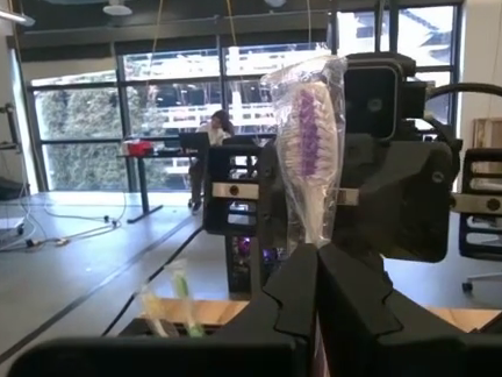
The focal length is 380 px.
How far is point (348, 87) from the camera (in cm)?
22.3
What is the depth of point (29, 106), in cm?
472.6
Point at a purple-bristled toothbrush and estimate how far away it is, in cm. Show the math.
Location: (308, 135)
Opposite edges: (280, 163), (338, 163)
Size in the image = 338 - 280 = 58 px
Actual size ≈ 1.8 cm
Distance = focal length * actual size / size in the image = 380 * 1.8 / 58 = 11.8 cm
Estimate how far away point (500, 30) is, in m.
3.689
